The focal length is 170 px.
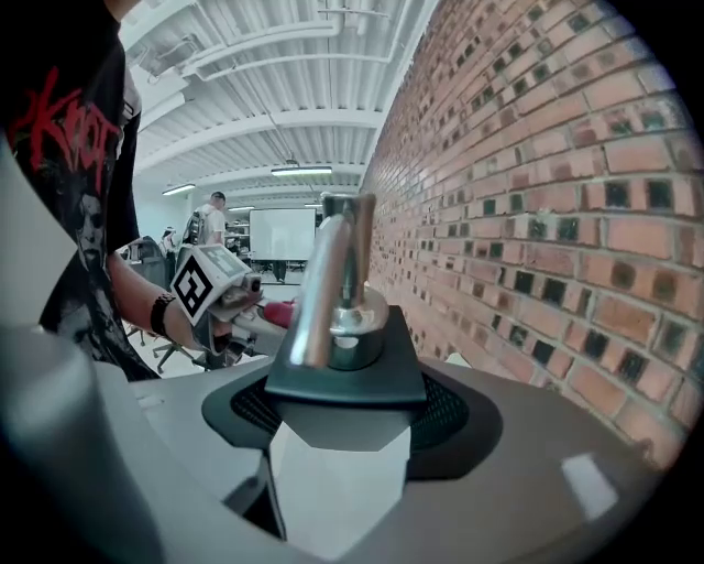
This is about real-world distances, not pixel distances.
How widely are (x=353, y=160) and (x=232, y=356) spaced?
4.136 meters

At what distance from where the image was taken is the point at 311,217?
2.854m

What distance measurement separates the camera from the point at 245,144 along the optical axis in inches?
94.45

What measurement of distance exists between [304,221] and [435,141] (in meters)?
2.546

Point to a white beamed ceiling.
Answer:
(265,89)

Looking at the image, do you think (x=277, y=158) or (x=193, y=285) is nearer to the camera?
(x=193, y=285)

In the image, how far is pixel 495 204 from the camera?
347 millimetres

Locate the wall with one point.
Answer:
(529, 198)

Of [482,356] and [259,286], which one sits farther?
[482,356]

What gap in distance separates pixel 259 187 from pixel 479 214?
592.2 cm

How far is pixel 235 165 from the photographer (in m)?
3.151

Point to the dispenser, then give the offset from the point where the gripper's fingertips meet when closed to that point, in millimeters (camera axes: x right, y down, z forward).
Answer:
(341, 375), offset (5, -3, -31)

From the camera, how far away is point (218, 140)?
1.749m

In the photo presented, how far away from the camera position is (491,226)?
1.225ft

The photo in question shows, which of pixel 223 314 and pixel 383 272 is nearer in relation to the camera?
pixel 223 314

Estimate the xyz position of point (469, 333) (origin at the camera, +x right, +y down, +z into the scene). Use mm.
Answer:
(390, 186, 447)

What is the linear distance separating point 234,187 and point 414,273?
5.972 m

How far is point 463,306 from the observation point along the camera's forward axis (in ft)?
1.602

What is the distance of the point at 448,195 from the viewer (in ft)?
1.869

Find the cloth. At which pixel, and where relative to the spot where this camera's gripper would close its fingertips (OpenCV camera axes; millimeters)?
[281,314], offset (-77, -2, 97)

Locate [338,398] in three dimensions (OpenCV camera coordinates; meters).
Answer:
(-0.004, 0.056, 0.066)
